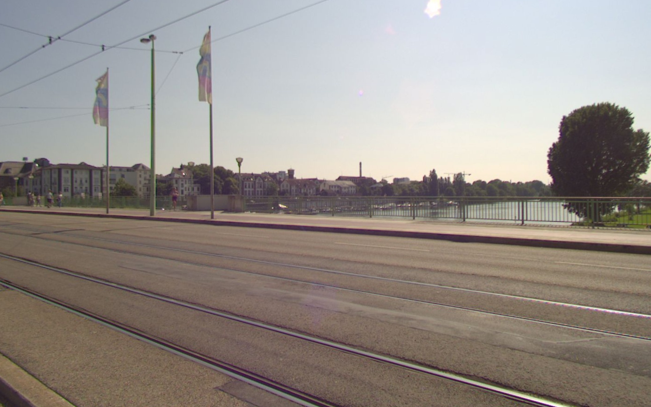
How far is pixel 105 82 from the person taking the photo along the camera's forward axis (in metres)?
31.6

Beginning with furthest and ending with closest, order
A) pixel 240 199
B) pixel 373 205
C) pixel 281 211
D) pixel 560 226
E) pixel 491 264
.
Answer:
pixel 240 199 → pixel 281 211 → pixel 373 205 → pixel 560 226 → pixel 491 264

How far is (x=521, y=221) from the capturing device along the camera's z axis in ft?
61.5

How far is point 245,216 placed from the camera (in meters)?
27.6

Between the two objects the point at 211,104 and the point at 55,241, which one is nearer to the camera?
the point at 55,241

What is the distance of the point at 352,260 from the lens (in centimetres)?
1012

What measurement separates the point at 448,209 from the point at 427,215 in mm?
1124

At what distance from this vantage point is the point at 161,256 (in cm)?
1031

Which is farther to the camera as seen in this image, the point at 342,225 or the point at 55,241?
the point at 342,225

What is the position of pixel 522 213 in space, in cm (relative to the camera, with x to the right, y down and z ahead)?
(783, 38, 1873)

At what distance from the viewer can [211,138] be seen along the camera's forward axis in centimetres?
2410

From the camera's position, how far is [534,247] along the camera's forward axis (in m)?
13.1

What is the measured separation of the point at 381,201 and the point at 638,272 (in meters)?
14.6

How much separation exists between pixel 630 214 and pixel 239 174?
69.3ft

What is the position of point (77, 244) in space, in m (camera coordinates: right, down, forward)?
(-7.00, 1.12, 13.03)

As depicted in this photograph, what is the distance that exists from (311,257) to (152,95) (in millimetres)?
22213

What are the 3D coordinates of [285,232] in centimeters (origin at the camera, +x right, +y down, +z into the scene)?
(-164, 114, 1911)

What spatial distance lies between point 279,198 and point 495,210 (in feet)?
41.9

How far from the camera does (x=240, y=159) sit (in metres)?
29.6

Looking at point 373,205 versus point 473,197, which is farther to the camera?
point 373,205

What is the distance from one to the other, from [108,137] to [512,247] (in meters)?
28.3

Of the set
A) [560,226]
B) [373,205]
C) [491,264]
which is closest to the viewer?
[491,264]

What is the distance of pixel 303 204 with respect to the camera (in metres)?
26.4
